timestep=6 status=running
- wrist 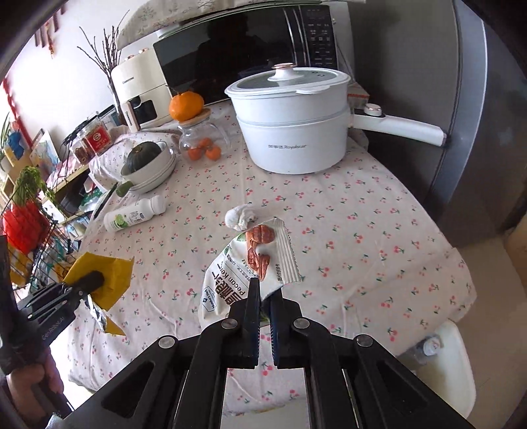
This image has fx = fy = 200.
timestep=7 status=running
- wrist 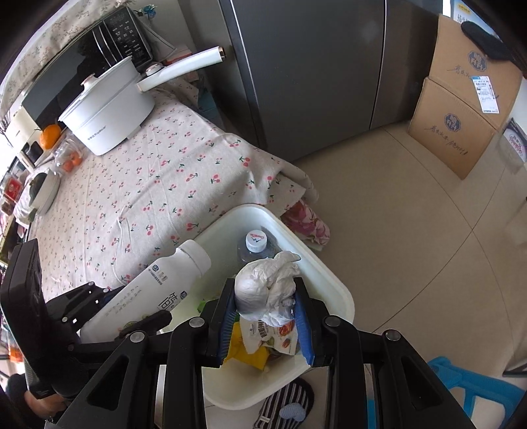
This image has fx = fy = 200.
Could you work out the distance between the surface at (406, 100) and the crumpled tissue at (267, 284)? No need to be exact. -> 905 millimetres
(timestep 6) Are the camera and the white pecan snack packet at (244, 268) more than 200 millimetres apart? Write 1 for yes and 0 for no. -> 0
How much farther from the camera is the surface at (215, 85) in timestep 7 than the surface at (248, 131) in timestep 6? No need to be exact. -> 263 millimetres
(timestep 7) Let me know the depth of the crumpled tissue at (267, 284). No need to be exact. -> 107 millimetres
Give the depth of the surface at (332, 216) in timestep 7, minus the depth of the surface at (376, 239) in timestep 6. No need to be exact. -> 275 millimetres
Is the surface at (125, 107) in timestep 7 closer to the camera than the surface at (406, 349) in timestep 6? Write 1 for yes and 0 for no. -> 0
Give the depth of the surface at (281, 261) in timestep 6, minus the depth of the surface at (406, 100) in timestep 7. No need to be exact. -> -416 millimetres
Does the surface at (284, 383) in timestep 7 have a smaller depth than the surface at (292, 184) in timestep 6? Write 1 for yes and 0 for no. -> 1
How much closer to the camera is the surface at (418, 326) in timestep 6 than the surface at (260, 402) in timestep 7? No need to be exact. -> 196 millimetres
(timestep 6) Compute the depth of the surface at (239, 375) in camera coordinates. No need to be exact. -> 193 millimetres
